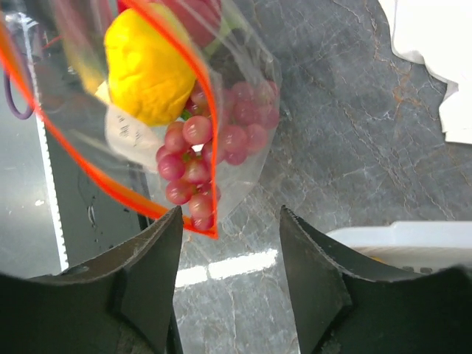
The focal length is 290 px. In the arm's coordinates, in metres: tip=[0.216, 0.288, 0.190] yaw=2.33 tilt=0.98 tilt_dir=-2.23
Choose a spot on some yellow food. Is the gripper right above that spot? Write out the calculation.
Yellow food: at (151, 80)
Spot straight below the gripper: (267, 211)
Gap right in the picture ≈ -0.038 m
Gap up in the picture ≈ 0.070 m
Picture right, in the arm's axes = (cos(yaw), sin(yaw)) = (cos(2.33), sin(2.33)) = (-0.688, 0.725)
Picture up, in the arm's axes = (-sin(yaw), cos(yaw)) = (-0.725, -0.688)
Move = gap right × picture right + gap up × picture up = -0.038 × (-0.688, 0.725) + 0.070 × (-0.725, -0.688) = (-0.025, -0.076) m
New position = tip + move = (0.216, 0.288) + (-0.025, -0.076) = (0.191, 0.212) m
Distance to move = √((-0.025)² + (-0.076)²) = 0.080 m
Lined up (within 0.02 m)? 0.080 ≥ 0.02, so no
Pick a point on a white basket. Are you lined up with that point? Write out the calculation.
White basket: at (425, 247)
Spot straight below the gripper: (267, 211)
Gap right in the picture ≈ 0.116 m
Gap up in the picture ≈ -0.023 m
Picture right, in the arm's axes = (cos(yaw), sin(yaw)) = (cos(2.33), sin(2.33)) = (-0.688, 0.725)
Picture up, in the arm's axes = (-sin(yaw), cos(yaw)) = (-0.725, -0.688)
Move = gap right × picture right + gap up × picture up = 0.116 × (-0.688, 0.725) + (-0.023) × (-0.725, -0.688) = (-0.063, 0.100) m
New position = tip + move = (0.216, 0.288) + (-0.063, 0.100) = (0.153, 0.388) m
Distance to move = √((-0.063)² + 0.100²) = 0.118 m
Lined up (within 0.02 m)? 0.118 ≥ 0.02, so no
